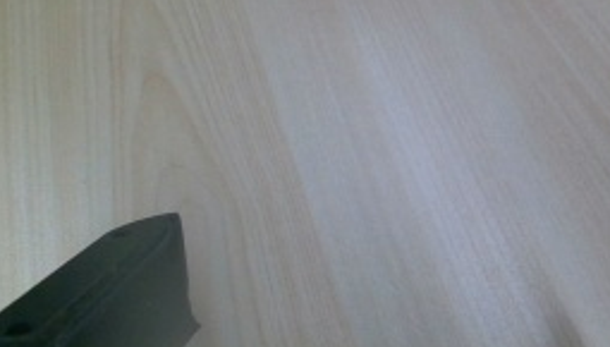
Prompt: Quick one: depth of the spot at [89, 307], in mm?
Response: 68

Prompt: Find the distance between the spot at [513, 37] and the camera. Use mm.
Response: 165

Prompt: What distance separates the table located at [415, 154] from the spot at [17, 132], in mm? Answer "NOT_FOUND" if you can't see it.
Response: 132

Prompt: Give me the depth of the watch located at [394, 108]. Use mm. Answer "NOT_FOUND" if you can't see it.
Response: NOT_FOUND

